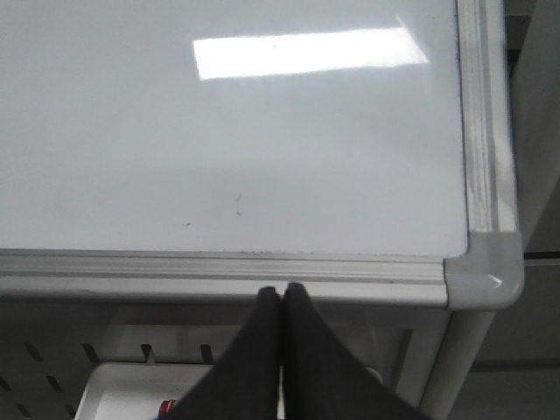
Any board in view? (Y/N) Y
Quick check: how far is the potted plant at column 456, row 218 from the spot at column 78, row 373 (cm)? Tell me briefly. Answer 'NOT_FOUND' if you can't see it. NOT_FOUND
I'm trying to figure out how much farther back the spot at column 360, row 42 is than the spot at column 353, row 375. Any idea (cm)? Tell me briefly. The spot at column 360, row 42 sits 12.6 cm further back.
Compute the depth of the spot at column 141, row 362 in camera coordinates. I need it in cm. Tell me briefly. The spot at column 141, row 362 sits about 31.4 cm away.
